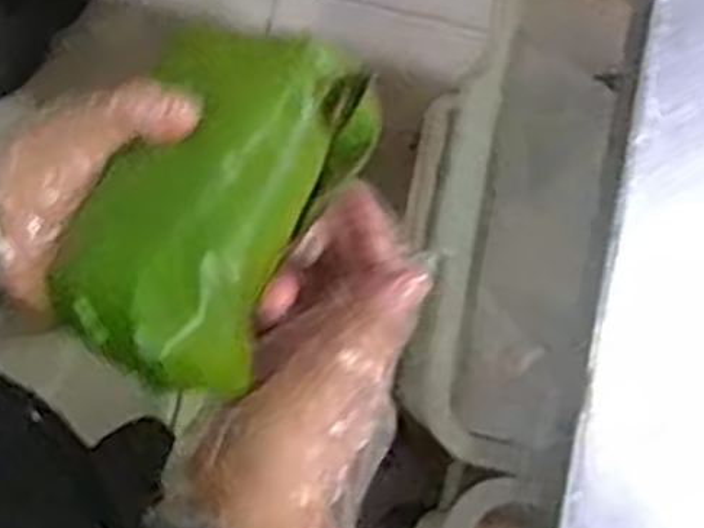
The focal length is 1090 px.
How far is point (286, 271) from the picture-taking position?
1.436 feet

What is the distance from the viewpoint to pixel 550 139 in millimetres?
870

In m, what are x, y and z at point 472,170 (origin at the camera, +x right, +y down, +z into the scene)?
(0.082, -0.066, 0.778)

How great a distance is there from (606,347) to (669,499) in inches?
3.24

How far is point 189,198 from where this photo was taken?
0.406 m

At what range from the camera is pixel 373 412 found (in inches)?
16.61

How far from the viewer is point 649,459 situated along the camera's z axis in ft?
1.930

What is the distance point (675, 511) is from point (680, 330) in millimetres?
93

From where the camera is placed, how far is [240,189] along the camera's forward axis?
405 millimetres

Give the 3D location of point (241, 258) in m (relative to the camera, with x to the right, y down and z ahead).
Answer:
(-0.042, -0.002, 0.405)

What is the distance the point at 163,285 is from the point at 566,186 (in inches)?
20.35

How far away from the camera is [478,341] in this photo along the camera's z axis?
0.857 meters

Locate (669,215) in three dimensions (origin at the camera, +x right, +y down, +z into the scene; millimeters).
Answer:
(167, -27, 606)

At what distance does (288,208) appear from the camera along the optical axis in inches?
16.03

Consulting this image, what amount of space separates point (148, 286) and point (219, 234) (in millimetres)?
33

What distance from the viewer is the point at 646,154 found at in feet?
1.993
